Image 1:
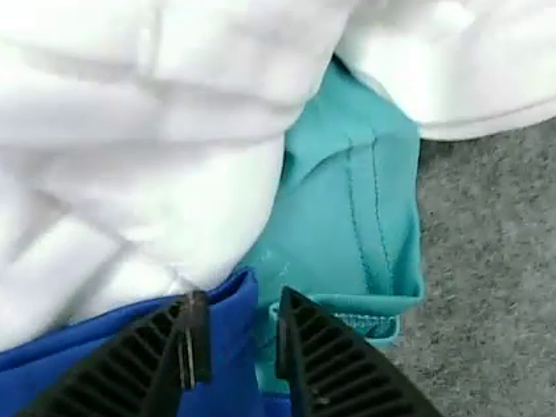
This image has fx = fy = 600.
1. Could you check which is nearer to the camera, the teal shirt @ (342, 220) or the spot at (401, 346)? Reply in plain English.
The teal shirt @ (342, 220) is nearer.
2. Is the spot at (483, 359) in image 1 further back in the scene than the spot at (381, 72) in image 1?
yep
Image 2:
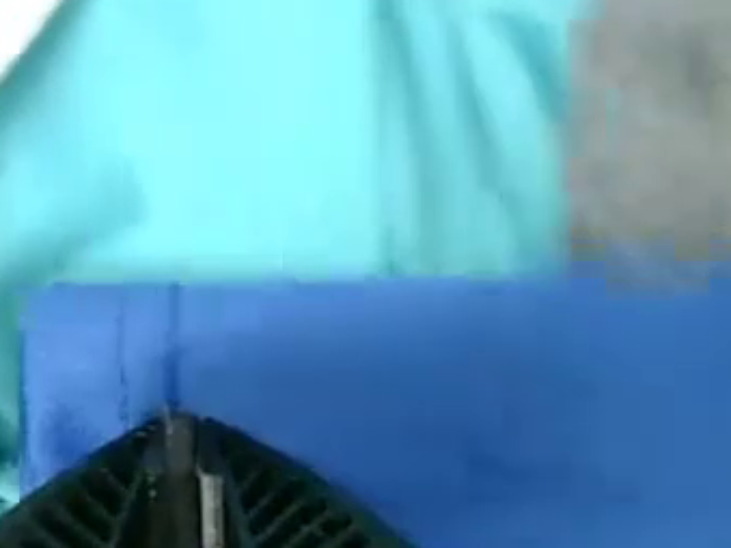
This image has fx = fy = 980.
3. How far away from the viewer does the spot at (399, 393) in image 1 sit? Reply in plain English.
Looks like 3.8 inches.
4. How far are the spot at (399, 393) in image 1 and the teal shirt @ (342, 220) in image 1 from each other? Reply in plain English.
My estimate is 2.8 inches.
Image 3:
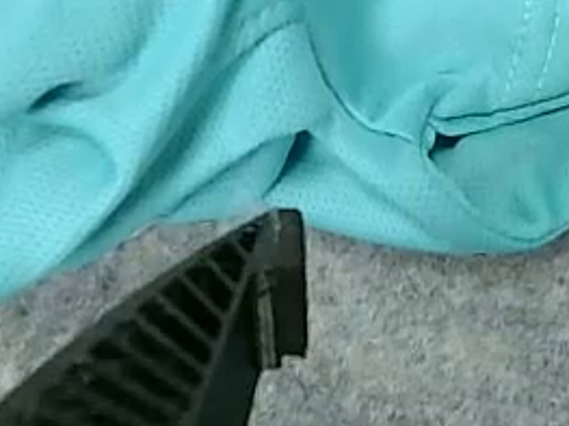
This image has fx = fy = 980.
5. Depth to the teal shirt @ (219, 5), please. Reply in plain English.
It's 5.8 inches away.
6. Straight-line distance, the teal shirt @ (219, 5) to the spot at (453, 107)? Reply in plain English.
approx 2.1 inches
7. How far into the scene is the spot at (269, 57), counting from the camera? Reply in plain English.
Estimated at 6.2 inches.
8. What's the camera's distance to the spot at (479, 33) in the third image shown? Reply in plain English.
Somewhere near 7.0 inches.
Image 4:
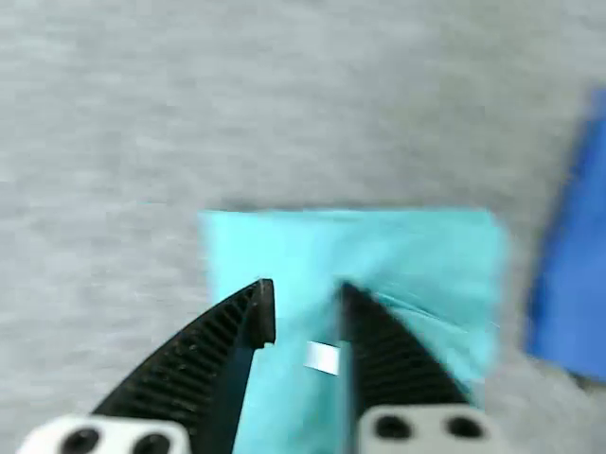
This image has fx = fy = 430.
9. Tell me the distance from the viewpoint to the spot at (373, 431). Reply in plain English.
2.9 inches from the camera.
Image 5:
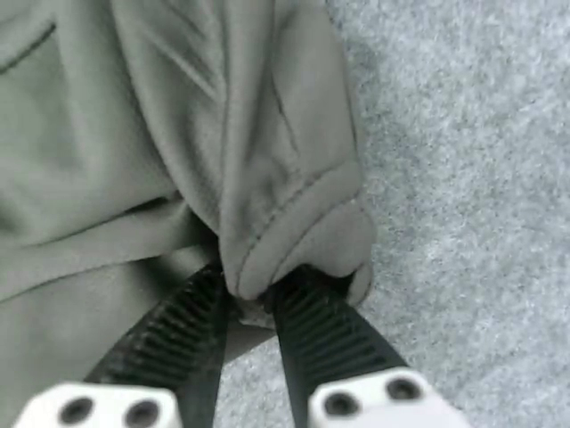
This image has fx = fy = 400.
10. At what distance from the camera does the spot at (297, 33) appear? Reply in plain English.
Looks like 4.3 inches.
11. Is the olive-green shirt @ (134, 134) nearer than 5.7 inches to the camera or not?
yep
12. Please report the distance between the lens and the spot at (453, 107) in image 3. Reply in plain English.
The depth is 7.1 inches.
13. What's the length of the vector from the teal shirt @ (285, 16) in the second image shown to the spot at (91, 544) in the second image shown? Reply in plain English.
Best guess: 2.5 inches.
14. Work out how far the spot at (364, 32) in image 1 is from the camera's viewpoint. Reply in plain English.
Maybe 5.7 inches.
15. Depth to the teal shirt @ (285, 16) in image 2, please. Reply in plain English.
The teal shirt @ (285, 16) in image 2 sits about 4.6 inches away.
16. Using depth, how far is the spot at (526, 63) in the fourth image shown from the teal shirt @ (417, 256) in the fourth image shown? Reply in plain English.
It's about 5.3 inches.
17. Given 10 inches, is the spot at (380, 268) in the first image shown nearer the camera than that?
yep
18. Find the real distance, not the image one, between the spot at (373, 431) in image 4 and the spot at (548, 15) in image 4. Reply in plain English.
Roughly 11.0 inches.
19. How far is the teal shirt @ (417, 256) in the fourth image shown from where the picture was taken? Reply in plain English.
It's roughly 9.7 inches from the lens.
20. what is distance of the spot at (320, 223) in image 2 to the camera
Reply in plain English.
About 4.9 inches.
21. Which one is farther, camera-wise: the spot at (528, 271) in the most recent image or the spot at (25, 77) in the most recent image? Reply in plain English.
The spot at (528, 271) in the most recent image is farther.
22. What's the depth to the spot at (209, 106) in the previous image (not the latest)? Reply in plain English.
9.5 inches or so.
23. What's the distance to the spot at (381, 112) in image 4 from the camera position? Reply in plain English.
The depth is 9.8 inches.
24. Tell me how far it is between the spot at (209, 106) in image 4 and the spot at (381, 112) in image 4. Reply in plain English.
Straight line: 3.9 inches.
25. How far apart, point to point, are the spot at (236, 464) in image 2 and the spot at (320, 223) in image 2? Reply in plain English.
I get 1.3 inches.
